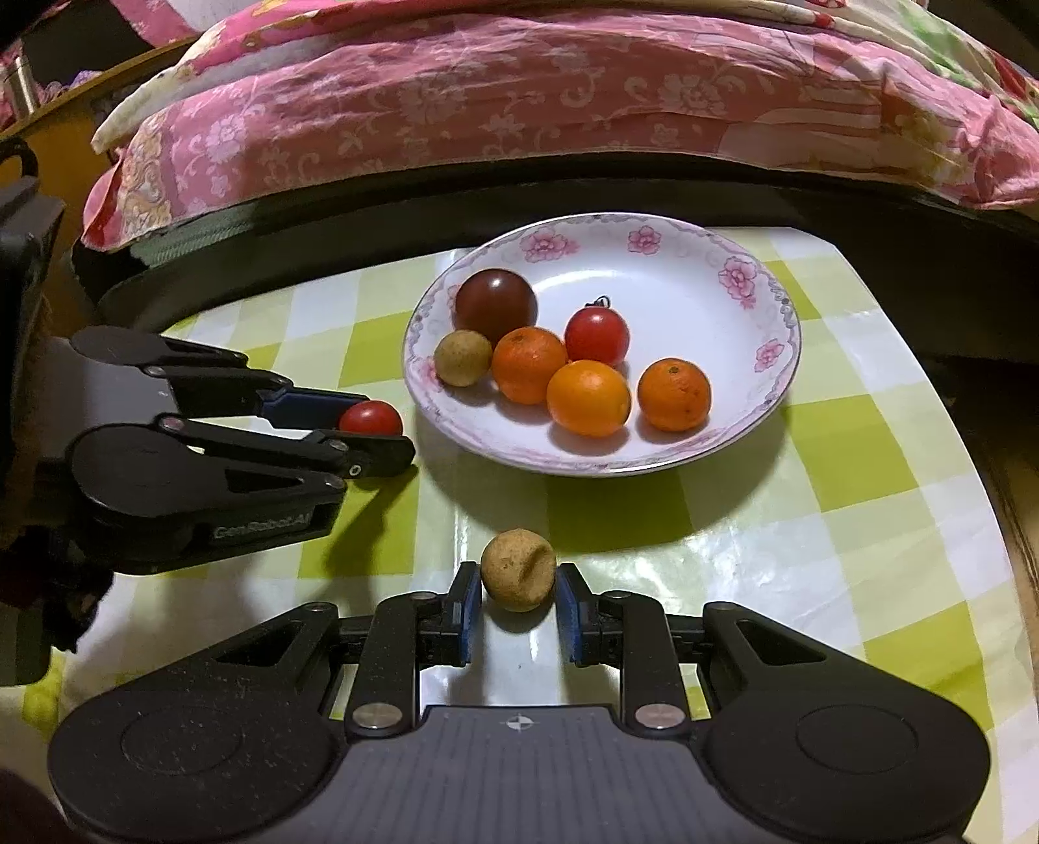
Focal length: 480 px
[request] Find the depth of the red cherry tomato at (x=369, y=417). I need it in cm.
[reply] 19.9 centimetres from the camera.
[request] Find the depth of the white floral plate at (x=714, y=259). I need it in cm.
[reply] 23.3 centimetres from the camera.
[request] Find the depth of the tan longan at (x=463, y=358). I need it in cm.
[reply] 20.8 centimetres from the camera.
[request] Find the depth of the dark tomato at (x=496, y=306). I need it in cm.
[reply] 21.6 centimetres from the camera.
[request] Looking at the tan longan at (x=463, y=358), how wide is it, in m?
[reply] That'd be about 0.026 metres.
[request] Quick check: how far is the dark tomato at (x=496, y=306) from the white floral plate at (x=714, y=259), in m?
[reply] Estimated: 0.125 metres.
